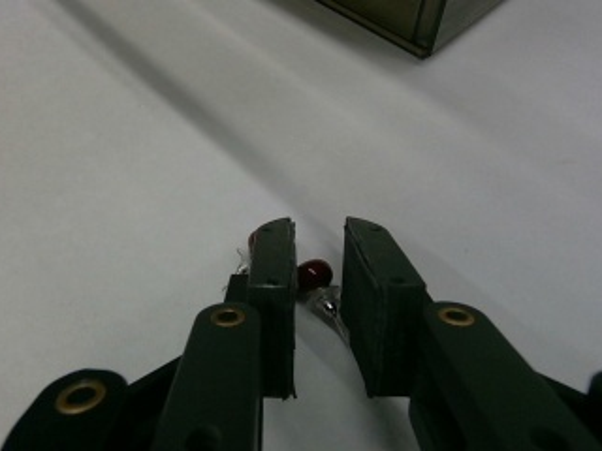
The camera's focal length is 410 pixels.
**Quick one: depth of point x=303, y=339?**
10.2cm

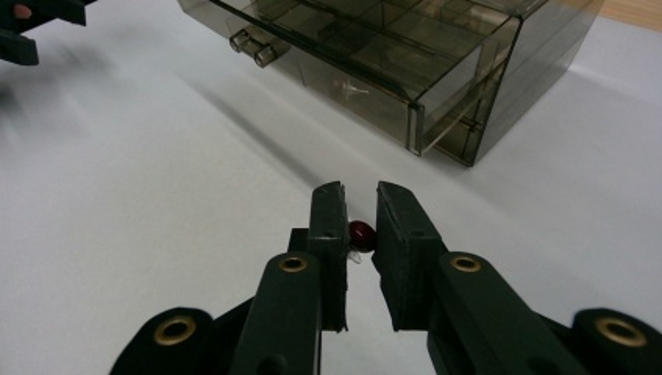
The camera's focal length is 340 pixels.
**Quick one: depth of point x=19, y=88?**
36.3cm

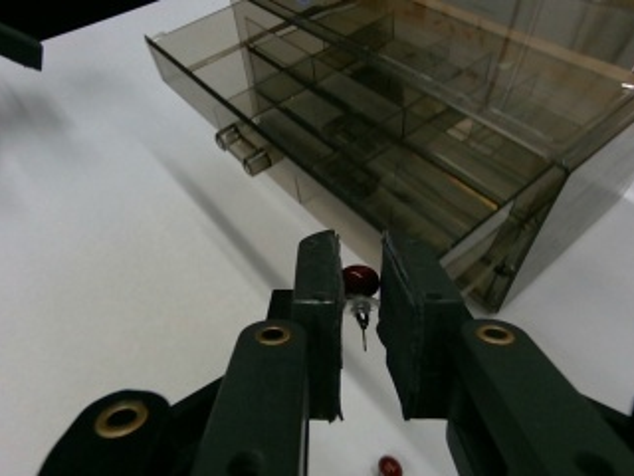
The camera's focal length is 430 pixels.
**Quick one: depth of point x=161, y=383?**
21.9cm

